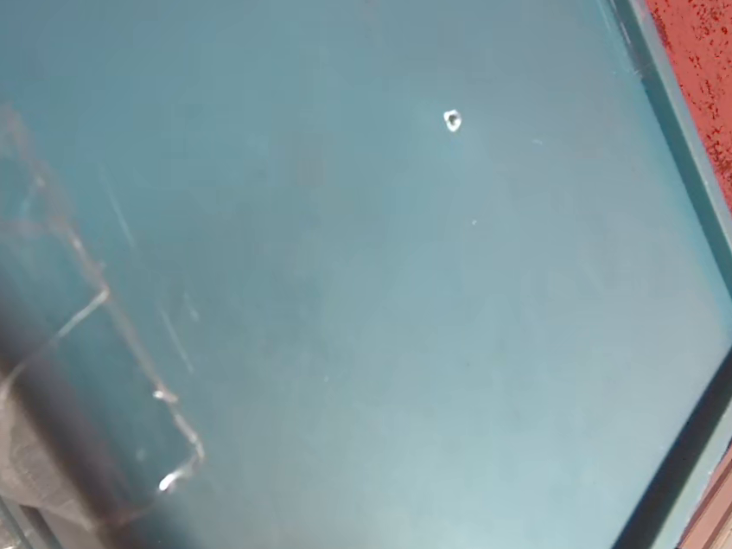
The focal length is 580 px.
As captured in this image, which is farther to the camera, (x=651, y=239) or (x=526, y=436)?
(x=651, y=239)

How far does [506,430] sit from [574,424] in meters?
0.024

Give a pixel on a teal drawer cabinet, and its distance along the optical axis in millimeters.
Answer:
(323,187), 106 millimeters

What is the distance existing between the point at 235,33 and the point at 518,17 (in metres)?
0.087

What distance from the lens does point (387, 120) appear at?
0.396ft

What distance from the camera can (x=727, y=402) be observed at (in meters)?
0.180

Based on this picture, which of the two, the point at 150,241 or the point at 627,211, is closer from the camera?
the point at 150,241

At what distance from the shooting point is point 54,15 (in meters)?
0.076

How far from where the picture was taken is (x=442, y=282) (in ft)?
0.400

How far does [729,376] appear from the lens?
0.620 ft

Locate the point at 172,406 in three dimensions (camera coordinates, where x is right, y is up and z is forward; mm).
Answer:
(-27, -17, 75)

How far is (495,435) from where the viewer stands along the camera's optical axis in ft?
0.402

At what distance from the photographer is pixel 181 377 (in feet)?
0.259

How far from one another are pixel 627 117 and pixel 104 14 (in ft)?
0.502

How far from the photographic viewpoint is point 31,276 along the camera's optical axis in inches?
2.55

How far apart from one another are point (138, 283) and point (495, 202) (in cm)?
8.7

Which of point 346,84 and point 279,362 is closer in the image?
point 279,362

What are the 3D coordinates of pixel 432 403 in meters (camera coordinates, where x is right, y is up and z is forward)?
(0.012, -0.024, 0.113)
